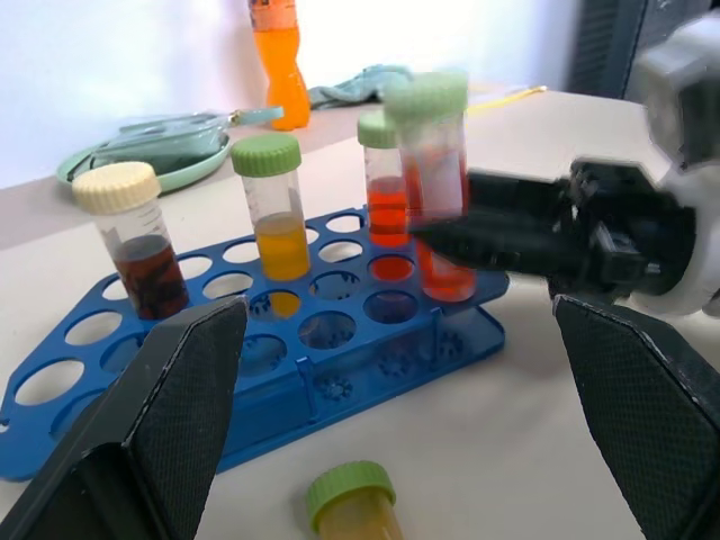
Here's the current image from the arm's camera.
The point at (267,204) sits 22.6 cm from the camera.
The distance from the camera to the point at (505,356) comes out to 25.1 cm.
The point at (172,296) lies at roughly 23.0 cm from the camera.
